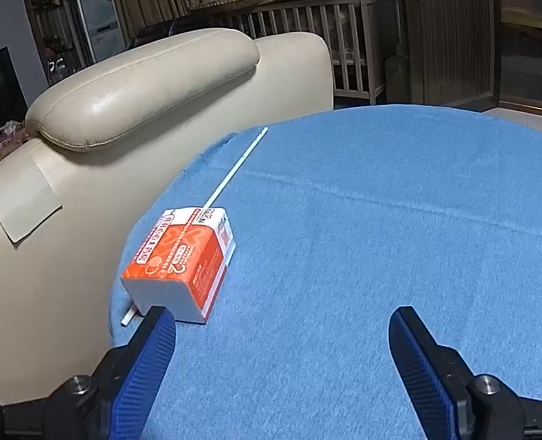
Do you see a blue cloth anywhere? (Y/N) Y.
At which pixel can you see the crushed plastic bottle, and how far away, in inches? No crushed plastic bottle visible.
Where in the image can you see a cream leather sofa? column 72, row 178
